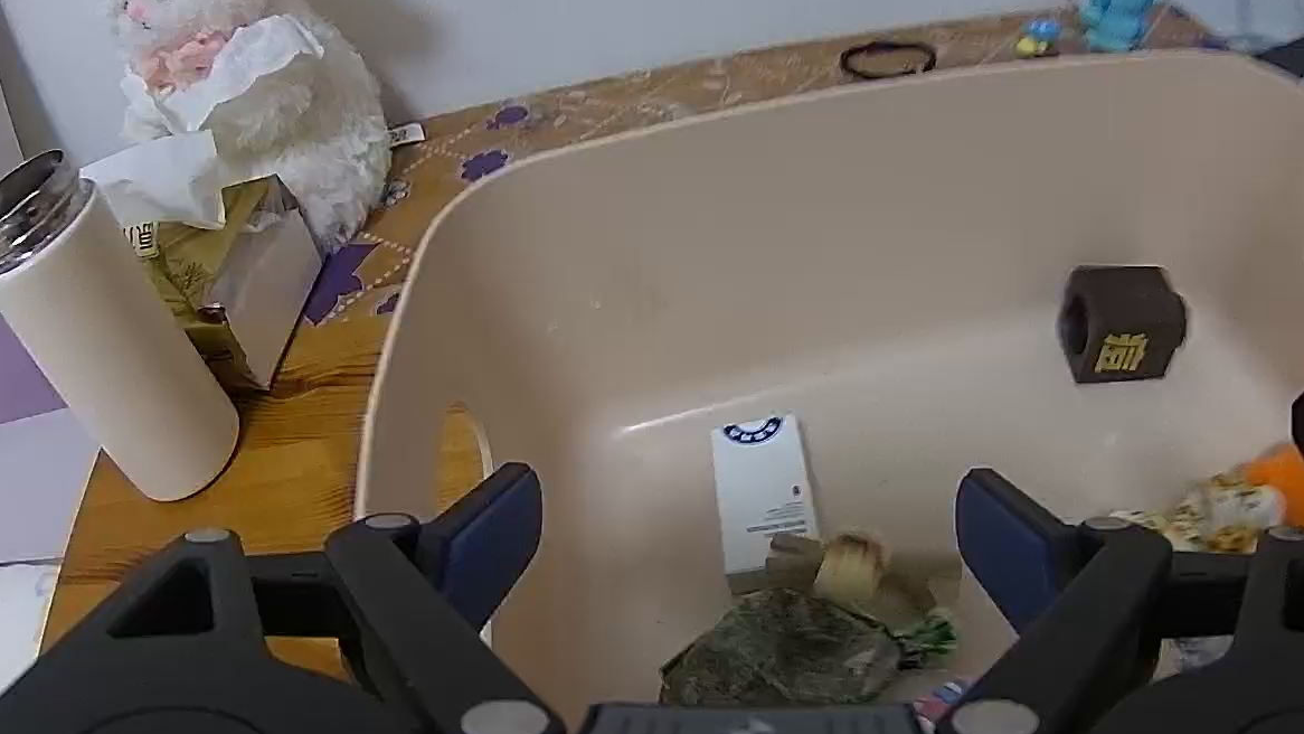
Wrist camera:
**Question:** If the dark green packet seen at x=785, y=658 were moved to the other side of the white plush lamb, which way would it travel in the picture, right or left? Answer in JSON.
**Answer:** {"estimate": "left"}

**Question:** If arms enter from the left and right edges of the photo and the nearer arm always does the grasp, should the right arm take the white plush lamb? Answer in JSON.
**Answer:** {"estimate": "no"}

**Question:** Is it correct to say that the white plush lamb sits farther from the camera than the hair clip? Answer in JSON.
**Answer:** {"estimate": "yes"}

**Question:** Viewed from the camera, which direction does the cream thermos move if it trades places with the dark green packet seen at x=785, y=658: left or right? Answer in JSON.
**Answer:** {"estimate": "right"}

